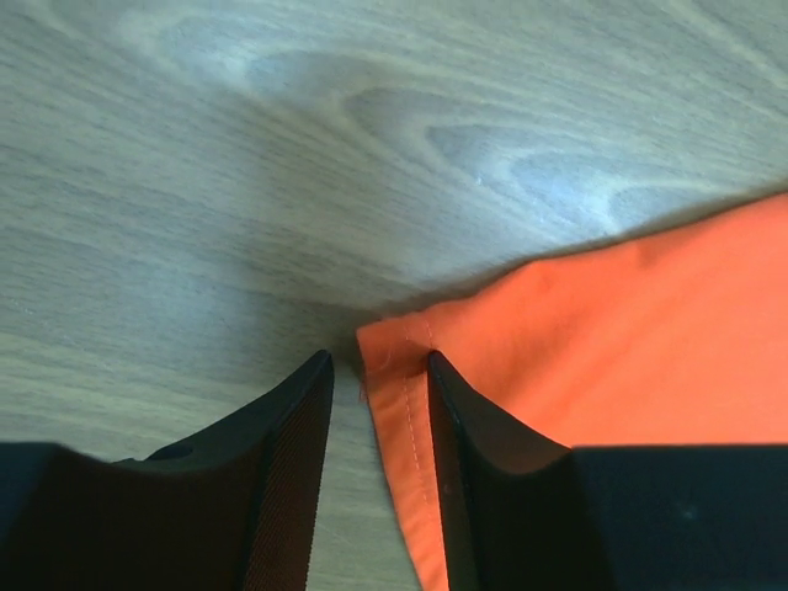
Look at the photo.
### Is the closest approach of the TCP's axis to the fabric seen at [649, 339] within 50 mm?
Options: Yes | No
No

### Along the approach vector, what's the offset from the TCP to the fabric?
14 mm

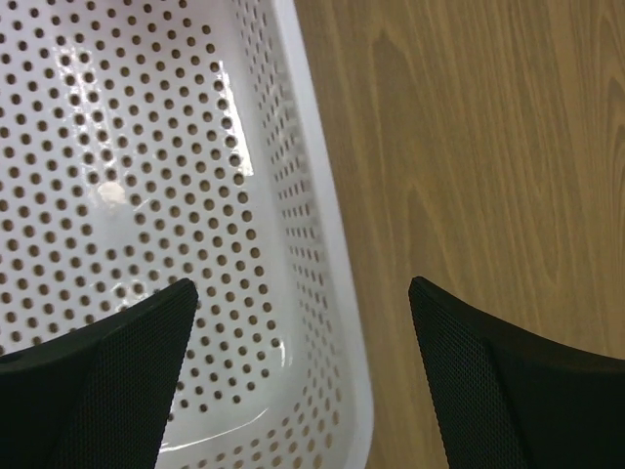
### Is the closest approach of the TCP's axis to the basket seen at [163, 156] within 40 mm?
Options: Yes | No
No

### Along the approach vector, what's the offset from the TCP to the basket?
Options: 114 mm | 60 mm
114 mm

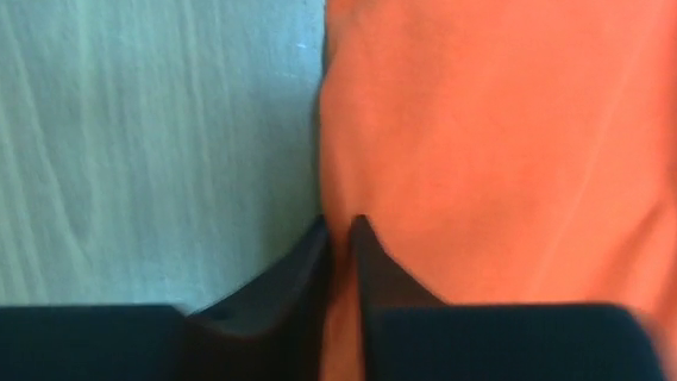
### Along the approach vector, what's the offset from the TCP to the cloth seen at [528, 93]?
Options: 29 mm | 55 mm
29 mm

